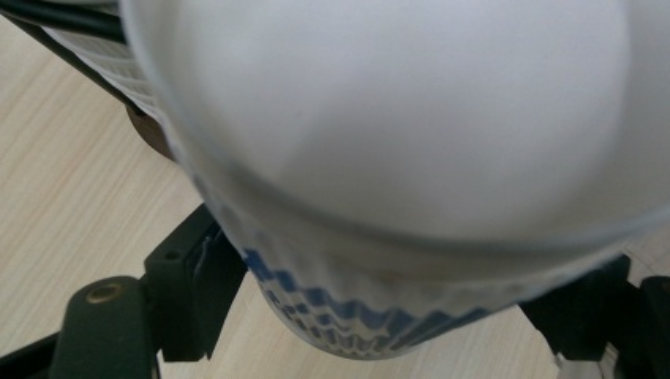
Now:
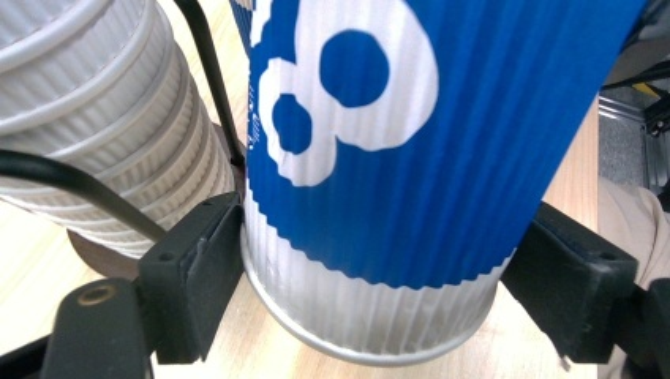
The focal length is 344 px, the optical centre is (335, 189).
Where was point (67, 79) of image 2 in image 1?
out of view
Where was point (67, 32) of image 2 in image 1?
out of view
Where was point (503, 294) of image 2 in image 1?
hidden
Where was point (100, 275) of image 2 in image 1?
[156, 153]
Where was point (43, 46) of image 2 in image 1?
out of view
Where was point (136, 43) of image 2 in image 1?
out of view
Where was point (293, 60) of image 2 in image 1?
out of view
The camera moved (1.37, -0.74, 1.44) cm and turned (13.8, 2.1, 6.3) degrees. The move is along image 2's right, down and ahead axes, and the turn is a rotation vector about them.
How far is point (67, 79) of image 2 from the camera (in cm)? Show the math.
Same point in image 1: out of view, so can't triangulate
Depth ≈ 7.8 cm
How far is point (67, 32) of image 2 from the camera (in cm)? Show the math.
Same point in image 1: out of view, so can't triangulate
Depth ≈ 7.2 cm
